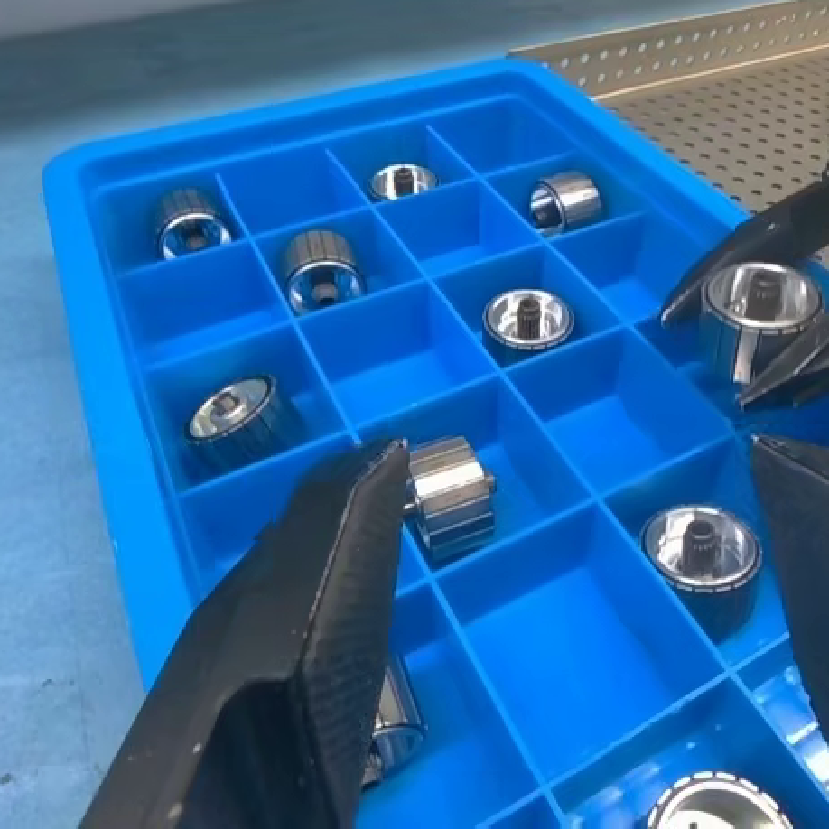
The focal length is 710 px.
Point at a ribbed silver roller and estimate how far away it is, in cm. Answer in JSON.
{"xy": [320, 268], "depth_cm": 27.5}
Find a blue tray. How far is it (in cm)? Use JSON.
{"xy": [573, 692], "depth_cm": 19.2}
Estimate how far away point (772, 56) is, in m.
0.512
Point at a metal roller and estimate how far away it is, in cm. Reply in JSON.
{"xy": [759, 306], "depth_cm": 22.2}
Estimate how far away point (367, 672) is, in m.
0.078
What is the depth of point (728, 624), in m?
0.199
